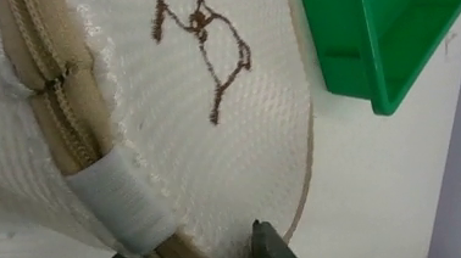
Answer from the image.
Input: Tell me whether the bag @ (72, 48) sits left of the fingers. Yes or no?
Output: yes
